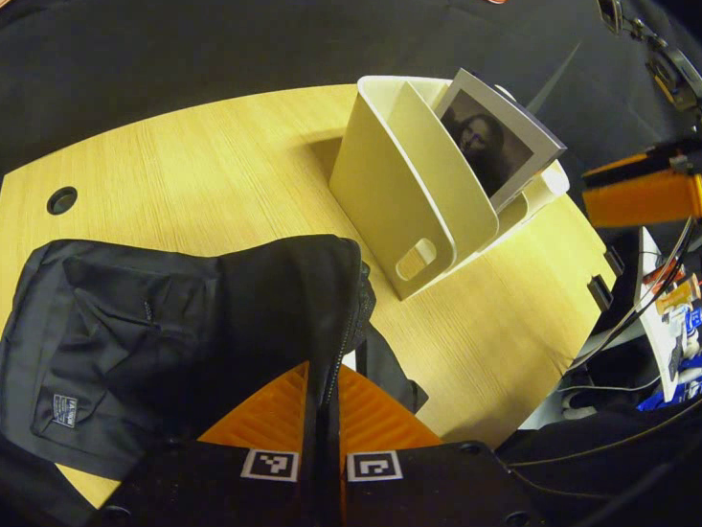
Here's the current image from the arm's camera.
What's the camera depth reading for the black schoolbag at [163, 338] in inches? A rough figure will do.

Roughly 11 in

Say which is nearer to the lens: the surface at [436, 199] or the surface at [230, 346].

The surface at [230, 346]

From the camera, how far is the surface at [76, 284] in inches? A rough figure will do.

Roughly 9 in

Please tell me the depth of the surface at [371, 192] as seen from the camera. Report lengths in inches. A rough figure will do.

Roughly 15 in

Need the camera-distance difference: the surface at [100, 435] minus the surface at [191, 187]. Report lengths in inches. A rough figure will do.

Roughly -8 in

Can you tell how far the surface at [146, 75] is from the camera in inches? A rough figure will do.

Roughly 12 in

